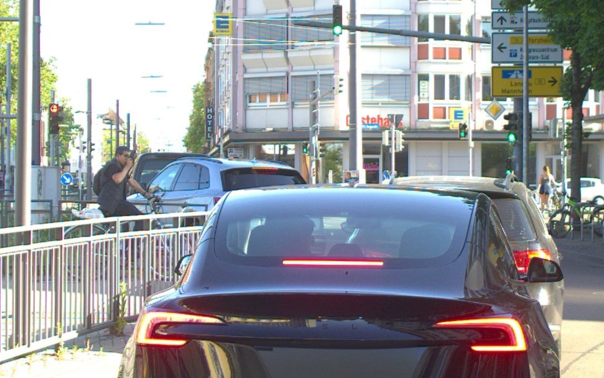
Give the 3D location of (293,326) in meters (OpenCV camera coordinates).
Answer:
(-0.03, 0.52, 6.90)

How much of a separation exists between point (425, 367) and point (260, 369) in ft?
2.43

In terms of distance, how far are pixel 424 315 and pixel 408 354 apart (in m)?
0.16

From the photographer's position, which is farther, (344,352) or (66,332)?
(66,332)

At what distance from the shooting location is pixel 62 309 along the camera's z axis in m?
12.9

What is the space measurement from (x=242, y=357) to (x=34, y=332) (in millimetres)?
5713

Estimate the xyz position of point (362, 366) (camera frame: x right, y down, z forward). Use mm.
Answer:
(227, 667, 6850)

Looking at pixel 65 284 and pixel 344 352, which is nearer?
pixel 344 352

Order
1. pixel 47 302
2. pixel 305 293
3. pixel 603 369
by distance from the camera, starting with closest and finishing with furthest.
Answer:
pixel 305 293 < pixel 47 302 < pixel 603 369

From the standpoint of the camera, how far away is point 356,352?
22.5 feet

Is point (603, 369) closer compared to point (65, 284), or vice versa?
point (65, 284)

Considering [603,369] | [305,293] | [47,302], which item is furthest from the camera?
[603,369]

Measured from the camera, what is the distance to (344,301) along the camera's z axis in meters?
6.88

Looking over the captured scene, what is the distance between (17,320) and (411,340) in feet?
18.3

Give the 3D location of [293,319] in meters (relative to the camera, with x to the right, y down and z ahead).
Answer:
(-0.03, 0.50, 6.91)

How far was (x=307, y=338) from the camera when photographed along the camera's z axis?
6.85m

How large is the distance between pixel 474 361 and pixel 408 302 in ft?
1.08

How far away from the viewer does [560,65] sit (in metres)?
49.1

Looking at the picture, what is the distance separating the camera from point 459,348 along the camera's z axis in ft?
22.4

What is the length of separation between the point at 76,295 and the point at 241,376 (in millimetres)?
6398

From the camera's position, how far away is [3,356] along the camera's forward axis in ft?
38.1

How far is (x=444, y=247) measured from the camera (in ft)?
24.7

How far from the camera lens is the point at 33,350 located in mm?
12466
